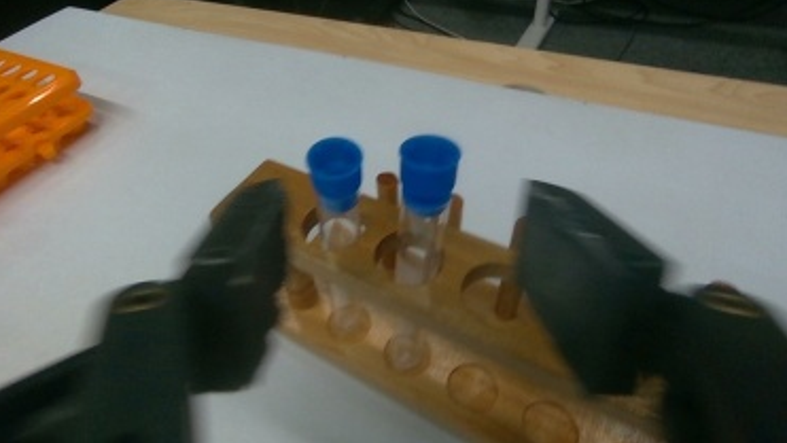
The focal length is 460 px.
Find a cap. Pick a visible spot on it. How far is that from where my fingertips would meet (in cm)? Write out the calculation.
Where the fingertips would meet: at (391, 225), depth ≈ 11.2 cm
Cap: at (429, 153), depth ≈ 12.4 cm
Forward = object depth - fingertip depth = 12.4 - 11.2 = 1.2 cm
Right of the fingertips ≈ 1.1 cm
Down from the fingertips ≈ -1.8 cm
Distance = √(forward² + right² + down²) = √(1.2² + 1.1² + (-1.8)²) = 2.4 cm
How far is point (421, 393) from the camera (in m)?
0.186
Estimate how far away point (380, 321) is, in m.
0.209
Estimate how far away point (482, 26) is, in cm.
167.8
